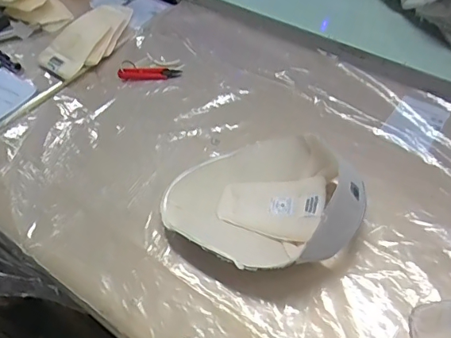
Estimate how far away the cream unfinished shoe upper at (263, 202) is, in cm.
57.7
